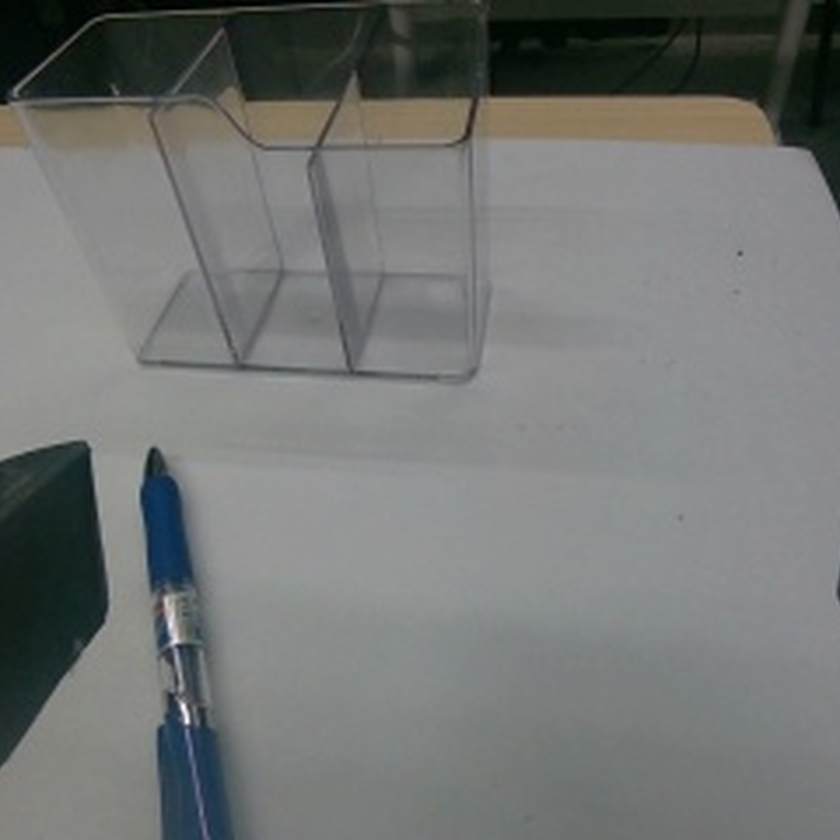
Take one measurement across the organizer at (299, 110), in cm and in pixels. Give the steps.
Real span ~ 12.6 cm
Edges: (58, 195), (482, 190)
Span in pixels = sqrt((482 - 58)**2 + (195 - 190)**2) = 424 px
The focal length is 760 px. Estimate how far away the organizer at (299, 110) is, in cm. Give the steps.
Distance from the camera = focal length * real span / span in pixels = 760 * 12.6 / 424 = 22.6 cm
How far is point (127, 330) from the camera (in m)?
0.269
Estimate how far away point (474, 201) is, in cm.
20.8
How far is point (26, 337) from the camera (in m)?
0.302
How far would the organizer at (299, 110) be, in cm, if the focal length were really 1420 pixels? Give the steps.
Distance from the camera = focal length * real span / span in pixels = 1420 * 12.6 / 424 = 42.2 cm
